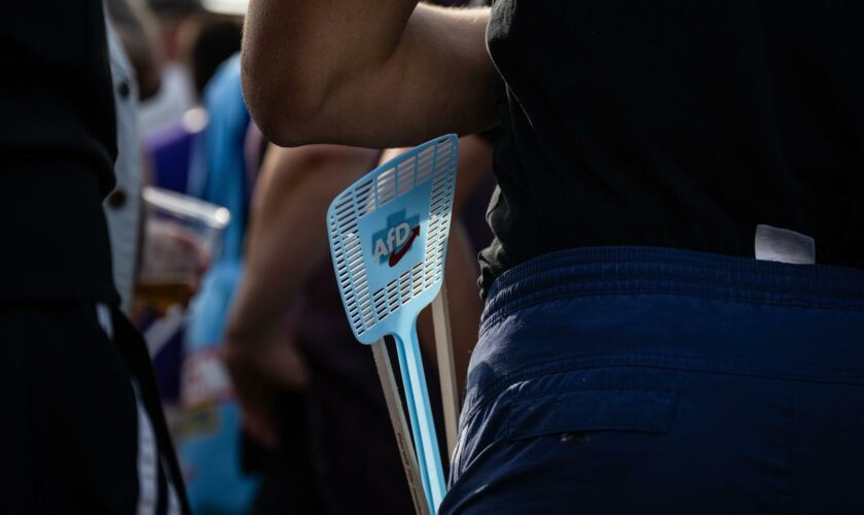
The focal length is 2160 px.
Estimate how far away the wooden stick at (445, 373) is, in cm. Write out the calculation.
Edge pixels: (437, 295), (455, 449)
Physical size: about 10.0 cm
Size in the image = sqrt((455 - 437)^2 + (449 - 295)^2) = 155 px
Depth = focal length * physical size / size in the image = 2160 * 10.0 / 155 = 139.4 cm
